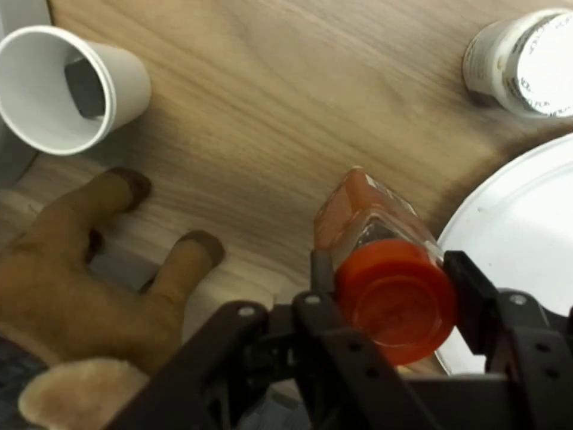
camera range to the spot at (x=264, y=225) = 30.0 cm
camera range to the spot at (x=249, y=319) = 11.4 cm
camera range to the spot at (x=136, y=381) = 18.7 cm
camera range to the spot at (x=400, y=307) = 14.4 cm
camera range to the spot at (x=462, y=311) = 14.4 cm
